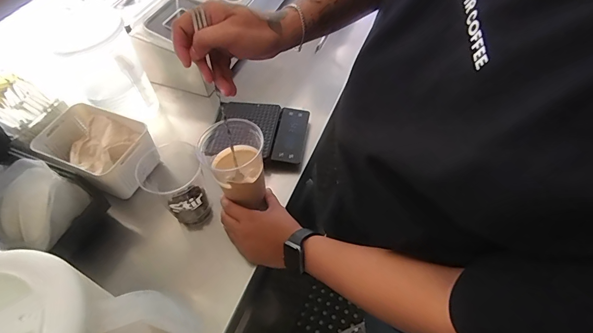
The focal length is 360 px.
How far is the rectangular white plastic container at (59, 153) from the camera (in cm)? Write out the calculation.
Edges: (34, 137), (138, 187)
Actual span ≈ 20.7 cm
Span in pixels = sqrt((138 - 34)^2 + (187 - 137)^2) = 115 px
Distance from the camera = focal length * actual span / span in pixels = 360 * 20.7 / 115 = 64.8 cm
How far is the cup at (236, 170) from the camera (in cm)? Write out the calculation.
Edges: (240, 118), (240, 205)
Actual span ≈ 13.6 cm
Span in pixels = 205 - 118 = 87 px
Distance from the camera = focal length * actual span / span in pixels = 360 * 13.6 / 87 = 56.3 cm
